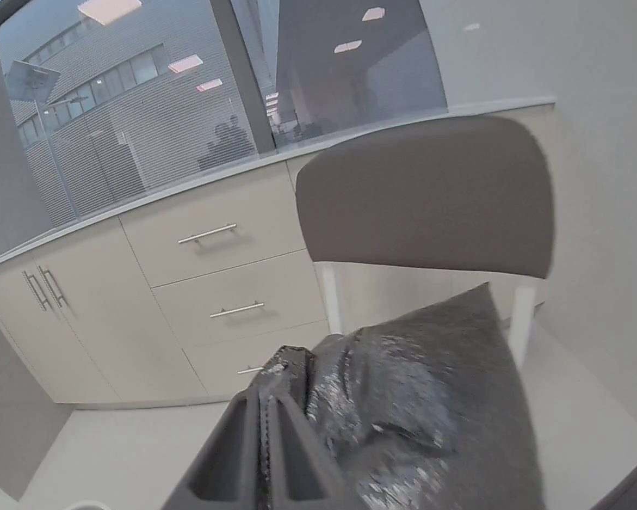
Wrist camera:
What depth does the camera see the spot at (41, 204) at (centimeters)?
97.2 cm
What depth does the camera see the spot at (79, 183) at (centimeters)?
100.9 cm
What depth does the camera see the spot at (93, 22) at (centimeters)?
74.9 cm
